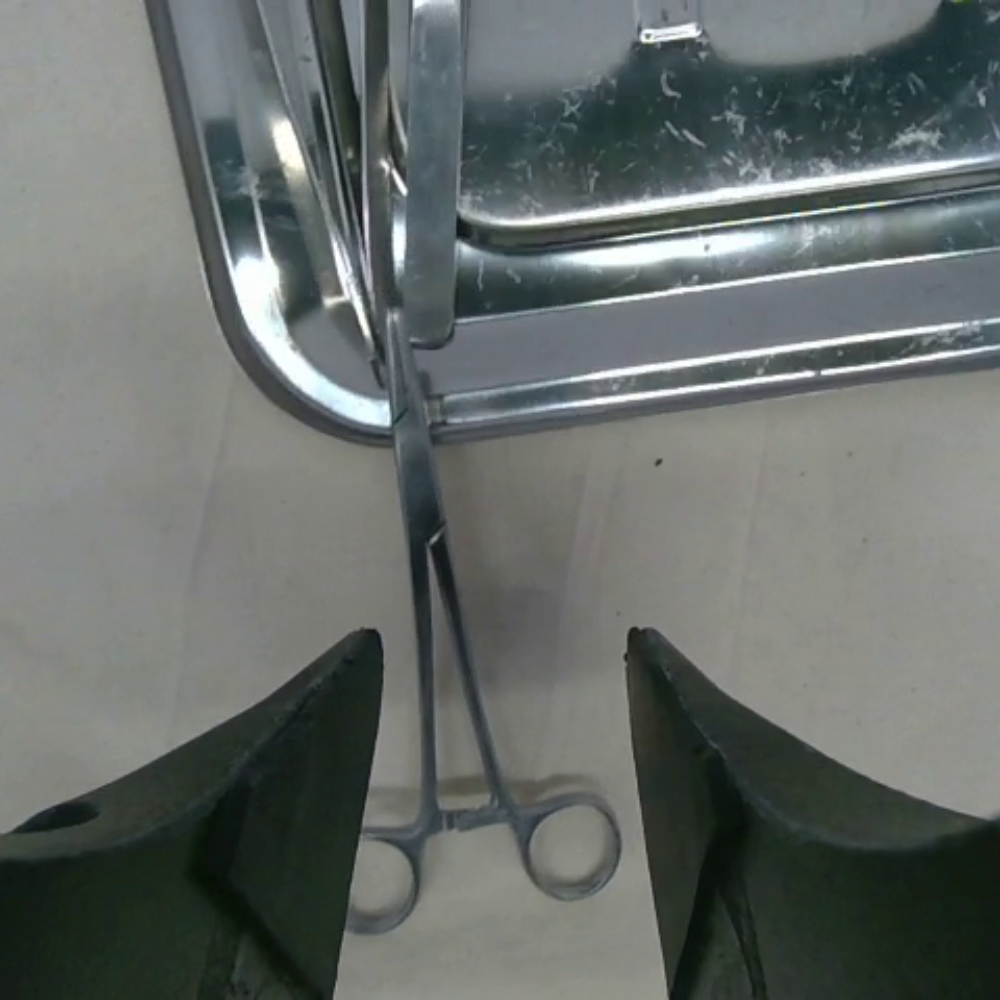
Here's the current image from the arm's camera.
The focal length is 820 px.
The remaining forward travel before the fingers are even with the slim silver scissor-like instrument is 0.06 meters.
